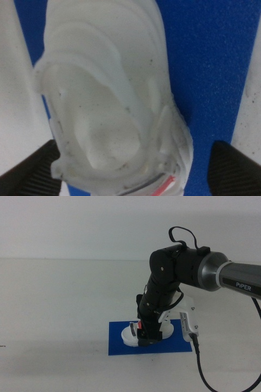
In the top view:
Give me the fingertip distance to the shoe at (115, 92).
1.4 inches from the fingertips.

